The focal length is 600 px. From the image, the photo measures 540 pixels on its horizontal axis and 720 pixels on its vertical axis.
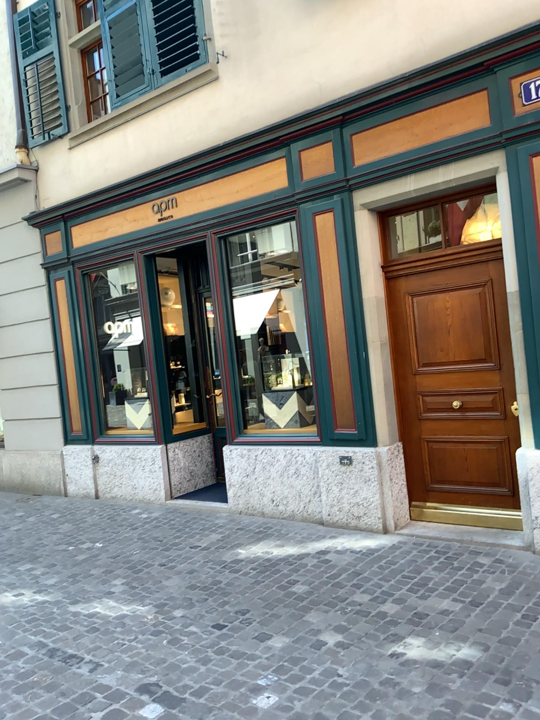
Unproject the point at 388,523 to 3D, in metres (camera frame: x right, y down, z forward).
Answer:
(0.95, 1.35, 4.89)

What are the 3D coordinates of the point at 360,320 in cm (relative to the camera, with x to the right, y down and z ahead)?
(73, -30, 491)

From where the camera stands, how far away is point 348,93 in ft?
15.5

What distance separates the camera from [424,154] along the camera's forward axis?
4.48 metres

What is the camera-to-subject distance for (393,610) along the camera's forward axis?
3.51 m

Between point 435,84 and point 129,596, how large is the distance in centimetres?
419

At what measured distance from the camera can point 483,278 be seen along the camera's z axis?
460 centimetres

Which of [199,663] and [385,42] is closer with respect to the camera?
[199,663]

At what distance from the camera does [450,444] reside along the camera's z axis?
16.0 ft

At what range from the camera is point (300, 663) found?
3027 millimetres

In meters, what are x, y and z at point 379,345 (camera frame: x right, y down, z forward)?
(0.89, -0.10, 4.93)

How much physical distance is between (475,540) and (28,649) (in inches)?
123

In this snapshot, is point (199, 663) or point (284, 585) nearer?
point (199, 663)

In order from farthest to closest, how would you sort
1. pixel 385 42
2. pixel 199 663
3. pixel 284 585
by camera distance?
1. pixel 385 42
2. pixel 284 585
3. pixel 199 663

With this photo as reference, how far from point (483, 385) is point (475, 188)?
1.48 m

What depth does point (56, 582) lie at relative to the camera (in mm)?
4438

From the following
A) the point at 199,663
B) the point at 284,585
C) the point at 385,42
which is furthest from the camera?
the point at 385,42

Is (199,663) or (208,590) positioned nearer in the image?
(199,663)

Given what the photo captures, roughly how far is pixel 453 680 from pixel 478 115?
3562 mm

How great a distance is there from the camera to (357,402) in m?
5.00

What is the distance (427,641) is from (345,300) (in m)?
2.69

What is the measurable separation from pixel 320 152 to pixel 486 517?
3.22 metres

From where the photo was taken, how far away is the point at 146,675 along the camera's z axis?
3.05 m
